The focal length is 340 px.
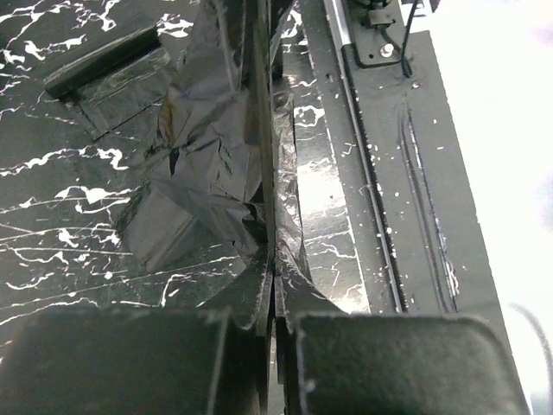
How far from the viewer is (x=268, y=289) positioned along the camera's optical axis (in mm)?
93

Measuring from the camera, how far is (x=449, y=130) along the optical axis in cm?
40.8

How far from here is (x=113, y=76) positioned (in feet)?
1.128

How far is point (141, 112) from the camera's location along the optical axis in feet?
1.142

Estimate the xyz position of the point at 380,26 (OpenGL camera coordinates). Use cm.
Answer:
(12.1, 21.7, -39.4)

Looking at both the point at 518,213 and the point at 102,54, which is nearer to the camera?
the point at 102,54

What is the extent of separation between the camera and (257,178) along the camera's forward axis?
134 millimetres

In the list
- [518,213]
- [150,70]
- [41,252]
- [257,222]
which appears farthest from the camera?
[518,213]

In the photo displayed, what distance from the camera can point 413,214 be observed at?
1.288 ft

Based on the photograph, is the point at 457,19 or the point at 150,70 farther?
the point at 457,19

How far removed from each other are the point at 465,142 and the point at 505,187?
78mm

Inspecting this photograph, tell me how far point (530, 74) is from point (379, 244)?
31.4cm

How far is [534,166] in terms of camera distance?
1.415 ft

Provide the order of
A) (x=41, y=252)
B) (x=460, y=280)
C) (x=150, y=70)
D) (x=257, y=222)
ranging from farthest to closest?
(x=460, y=280), (x=150, y=70), (x=41, y=252), (x=257, y=222)

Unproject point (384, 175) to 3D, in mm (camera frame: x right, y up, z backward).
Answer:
(125, 40, -392)

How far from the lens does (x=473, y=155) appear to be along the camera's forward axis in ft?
1.362

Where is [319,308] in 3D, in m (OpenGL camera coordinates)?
(0.010, -0.023, -0.080)

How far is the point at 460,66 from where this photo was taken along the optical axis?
0.425 metres

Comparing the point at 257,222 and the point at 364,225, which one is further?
the point at 364,225

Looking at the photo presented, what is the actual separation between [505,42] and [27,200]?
1.957 ft

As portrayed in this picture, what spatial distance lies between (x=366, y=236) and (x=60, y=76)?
0.353 metres

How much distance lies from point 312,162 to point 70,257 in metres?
0.265

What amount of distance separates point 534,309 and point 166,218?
17.74 inches
